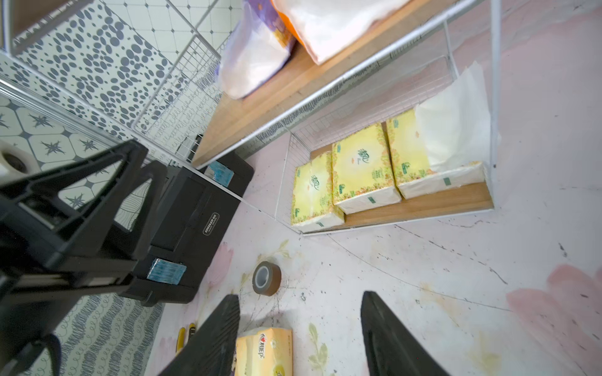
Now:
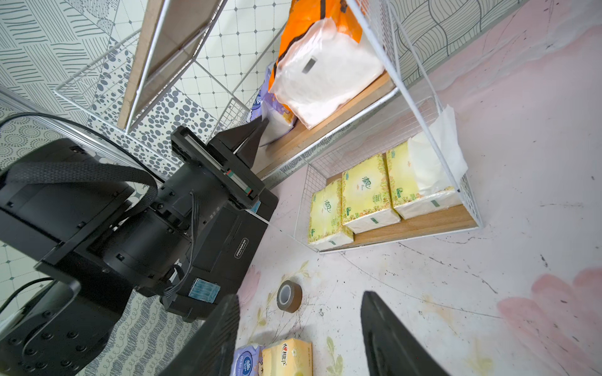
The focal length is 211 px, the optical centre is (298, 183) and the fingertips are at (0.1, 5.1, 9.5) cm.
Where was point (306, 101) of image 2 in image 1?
[322, 9]
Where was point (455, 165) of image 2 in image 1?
[483, 136]
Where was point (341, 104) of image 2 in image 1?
[376, 21]
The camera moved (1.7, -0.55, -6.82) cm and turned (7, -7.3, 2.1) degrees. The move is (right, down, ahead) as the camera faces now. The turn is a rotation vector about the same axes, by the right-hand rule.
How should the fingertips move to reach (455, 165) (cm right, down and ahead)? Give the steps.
Match in image 1: (483, 136)
Lens distortion: small
With the camera's turn undone = (483, 136) rotated by (-7, 7.3, -2.1) degrees = (530, 150)
Disparity in x = 530 - 455 = 75 px
Pixels from centre = 530 - 298 = 232 px
Depth = (focal length * move right - pixels from centre * move ahead) / disparity = (211 * 1.7 - 232 * (-6.82)) / 75 = (358.7 - (-1582.24)) / 75 = 1940.94 / 75 = 25.9 cm
Right of the camera = (x - centre x) * depth / focal length = (455 - 298) * 25.9 / 211 = 19.3 cm
Down from the camera = (y - centre y) * depth / focal length = (165 - 183) * 25.9 / 211 = -2.2 cm
From the fingertips = (right, down, depth) - fingertips = (19.3, -2.2, 25.9) - (0.1, 5.1, 9.5) = (19.2, -7.3, 16.4) cm
Between the fingers? no
